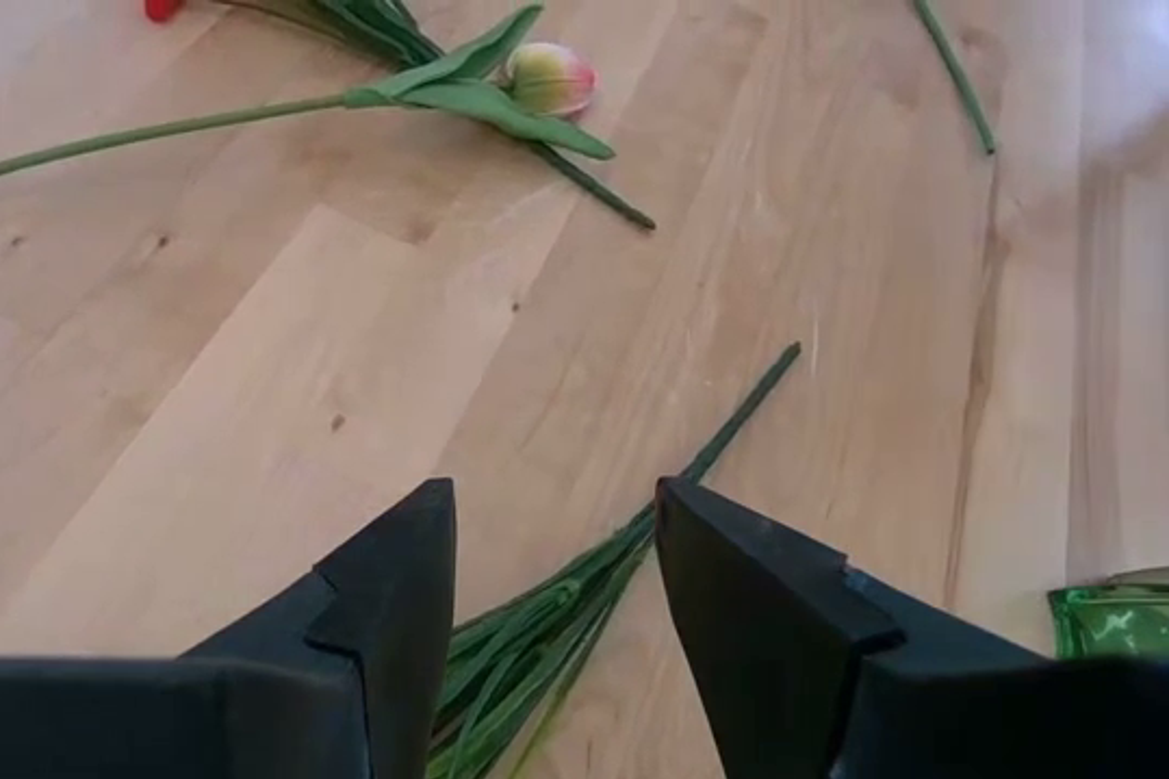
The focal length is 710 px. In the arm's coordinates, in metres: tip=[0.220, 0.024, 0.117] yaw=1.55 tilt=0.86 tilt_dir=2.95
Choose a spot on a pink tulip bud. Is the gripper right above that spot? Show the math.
Pink tulip bud: pixel (551, 79)
Where the gripper would land: (441, 649)
Error right in the image ≈ 0.036 m
Error up in the image ≈ 0.233 m
Image right, in the arm's axes = (cos(yaw), sin(yaw)) = (cos(1.55), sin(1.55)) = (0.021, 1.000)
Image up, in the arm's axes = (-sin(yaw), cos(yaw)) = (-1.000, 0.021)
Move = error right × image right + error up × image up = 0.036 × (0.021, 1.000) + 0.233 × (-1.000, 0.021) = (-0.232, 0.041) m
Goal = tip + move = (0.220, 0.024) + (-0.232, 0.041) = (-0.012, 0.065) m
Length of the move = √((-0.232)² + 0.041²) = 0.236 m
Lined up (within 0.02 m)? 0.236 ≥ 0.02, so no
